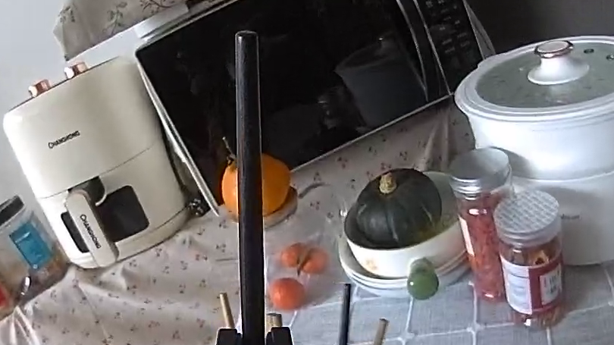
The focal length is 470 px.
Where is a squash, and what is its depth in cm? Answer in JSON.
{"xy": [398, 211], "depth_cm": 47.8}
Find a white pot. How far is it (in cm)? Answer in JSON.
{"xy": [575, 111], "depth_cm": 30.7}
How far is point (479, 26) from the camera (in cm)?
60.7
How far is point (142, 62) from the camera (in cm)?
55.1
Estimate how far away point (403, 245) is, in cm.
47.5
